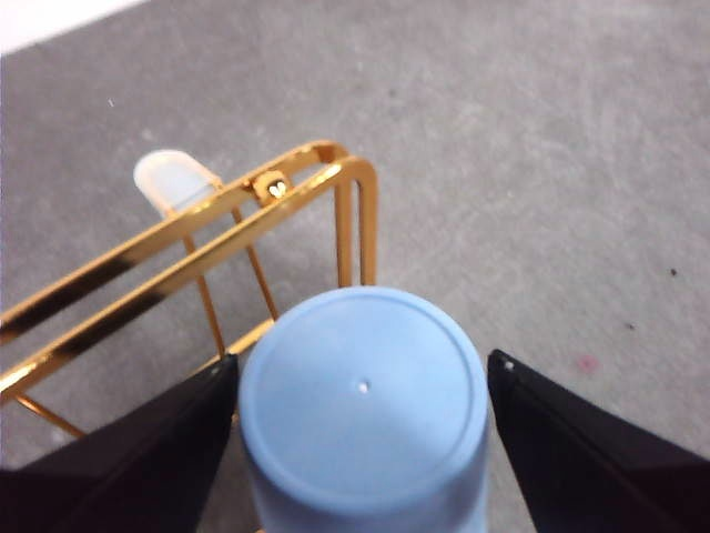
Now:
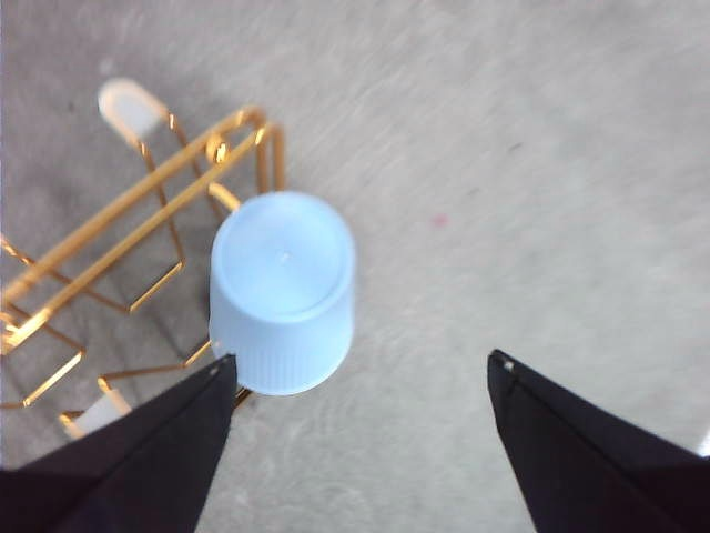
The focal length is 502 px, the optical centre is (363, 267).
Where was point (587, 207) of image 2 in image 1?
out of view
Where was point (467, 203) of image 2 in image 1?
[621, 342]
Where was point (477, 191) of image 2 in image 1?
[632, 327]
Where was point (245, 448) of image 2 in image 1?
out of view
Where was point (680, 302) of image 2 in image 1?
out of view
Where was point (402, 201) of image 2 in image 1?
[528, 339]
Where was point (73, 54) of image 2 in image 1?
hidden
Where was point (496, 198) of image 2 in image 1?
[661, 335]
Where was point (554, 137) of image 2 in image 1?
out of view
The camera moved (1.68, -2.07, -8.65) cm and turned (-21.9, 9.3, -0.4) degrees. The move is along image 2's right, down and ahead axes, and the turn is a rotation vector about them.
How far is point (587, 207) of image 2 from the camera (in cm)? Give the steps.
In image 1: out of view, so can't triangulate
Depth by eye ≈ 39.4 cm
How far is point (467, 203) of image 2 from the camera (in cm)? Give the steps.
In image 1: (621, 342)
Lens distortion: small
Corrected for the turn = (621, 342) rotated by (21.9, -9.3, 0.4) degrees = (528, 150)
Disparity in x = 528 − 467 = 61 px
Pixels from centre = 528 − 363 = 165 px
Depth = (focal length × move right − pixels from centre × move ahead) ÷ disparity = (502 × 1.68 − 165 × (-8.65)) ÷ 61 = (843.36 − (-1427.25)) ÷ 61 = 2270.61 ÷ 61 = 37.2 cm
